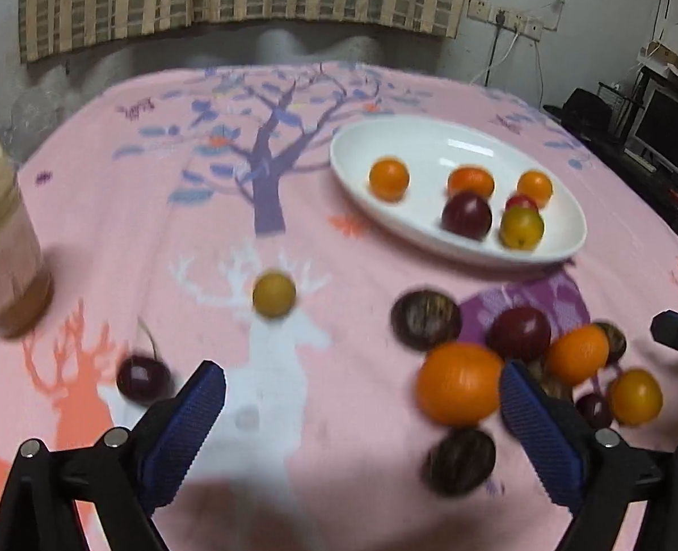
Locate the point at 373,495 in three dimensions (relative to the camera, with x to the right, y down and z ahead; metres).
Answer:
(0.014, 0.100, 0.136)

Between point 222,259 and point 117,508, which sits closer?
point 117,508

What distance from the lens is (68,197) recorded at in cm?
26.0

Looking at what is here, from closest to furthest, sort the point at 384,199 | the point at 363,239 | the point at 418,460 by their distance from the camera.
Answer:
the point at 418,460 → the point at 363,239 → the point at 384,199

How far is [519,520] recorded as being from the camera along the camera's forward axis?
0.404ft

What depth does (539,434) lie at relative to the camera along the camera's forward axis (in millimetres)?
76

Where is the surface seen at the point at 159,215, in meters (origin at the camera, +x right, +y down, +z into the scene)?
(-0.147, -0.048, 0.256)

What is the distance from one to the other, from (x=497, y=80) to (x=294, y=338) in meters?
1.315

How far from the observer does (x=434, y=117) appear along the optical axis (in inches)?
19.14

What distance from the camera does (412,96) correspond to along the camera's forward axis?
0.554m

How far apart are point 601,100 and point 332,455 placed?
1438 millimetres

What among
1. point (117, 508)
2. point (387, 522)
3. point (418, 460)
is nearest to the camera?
point (117, 508)

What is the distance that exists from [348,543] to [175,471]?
0.091 m

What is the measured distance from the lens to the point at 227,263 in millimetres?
230

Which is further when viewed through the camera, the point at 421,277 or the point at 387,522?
the point at 421,277

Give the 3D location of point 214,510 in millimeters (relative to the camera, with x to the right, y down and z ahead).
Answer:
(-57, 104, 122)

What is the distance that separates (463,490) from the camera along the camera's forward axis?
0.128 metres

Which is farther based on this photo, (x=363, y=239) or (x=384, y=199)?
(x=384, y=199)

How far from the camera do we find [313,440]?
0.503ft

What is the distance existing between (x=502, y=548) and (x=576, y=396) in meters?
0.112

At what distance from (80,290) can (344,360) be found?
0.609 ft

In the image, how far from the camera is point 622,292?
0.246m

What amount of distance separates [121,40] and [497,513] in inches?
50.79
